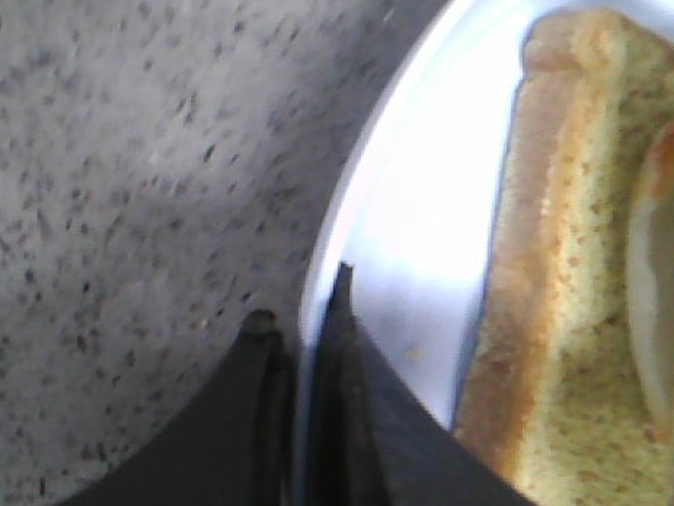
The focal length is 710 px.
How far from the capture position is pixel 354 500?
75 millimetres

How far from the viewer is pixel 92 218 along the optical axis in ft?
0.467

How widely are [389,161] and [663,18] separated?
0.278 ft

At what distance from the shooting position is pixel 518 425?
151 mm

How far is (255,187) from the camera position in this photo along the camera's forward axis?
0.508 ft

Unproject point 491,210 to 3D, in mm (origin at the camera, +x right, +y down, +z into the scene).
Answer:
(35, -10, 163)

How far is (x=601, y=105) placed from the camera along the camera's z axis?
154mm

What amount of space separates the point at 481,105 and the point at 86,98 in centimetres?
8.4

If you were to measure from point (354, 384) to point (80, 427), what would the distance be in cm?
7.8

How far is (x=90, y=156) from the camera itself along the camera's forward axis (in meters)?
0.141

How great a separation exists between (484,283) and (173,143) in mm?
75

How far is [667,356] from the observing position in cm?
14.4

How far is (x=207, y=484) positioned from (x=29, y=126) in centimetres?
9.5

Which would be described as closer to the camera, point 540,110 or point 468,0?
point 468,0

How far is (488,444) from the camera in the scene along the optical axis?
0.503ft

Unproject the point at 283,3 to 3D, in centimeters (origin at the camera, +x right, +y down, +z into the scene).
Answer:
(-1.2, -5.5, 15.3)

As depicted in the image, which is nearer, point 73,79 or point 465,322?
point 73,79

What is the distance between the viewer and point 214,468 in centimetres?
7.1

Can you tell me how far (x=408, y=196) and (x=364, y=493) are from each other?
88 millimetres

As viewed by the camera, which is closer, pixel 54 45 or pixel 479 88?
pixel 54 45

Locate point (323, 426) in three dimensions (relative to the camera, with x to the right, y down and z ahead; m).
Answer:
(-0.002, 0.024, 0.104)
